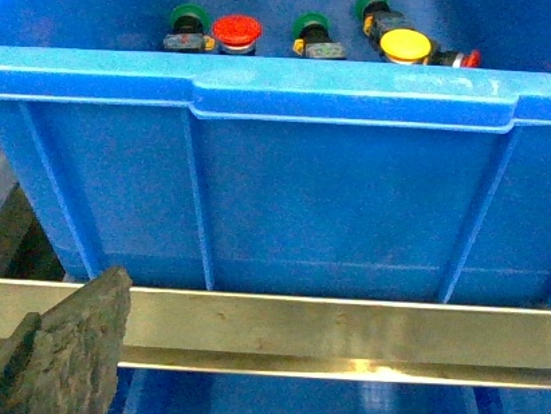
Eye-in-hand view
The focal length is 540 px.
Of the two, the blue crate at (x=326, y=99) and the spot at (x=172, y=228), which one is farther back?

the spot at (x=172, y=228)

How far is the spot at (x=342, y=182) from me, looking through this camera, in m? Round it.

0.24 m

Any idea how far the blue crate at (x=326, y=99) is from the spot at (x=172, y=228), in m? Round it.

0.12 m

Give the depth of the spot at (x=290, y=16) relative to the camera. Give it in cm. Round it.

57 cm

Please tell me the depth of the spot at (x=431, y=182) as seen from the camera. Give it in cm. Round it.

23 cm

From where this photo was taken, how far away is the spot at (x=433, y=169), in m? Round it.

0.23 m

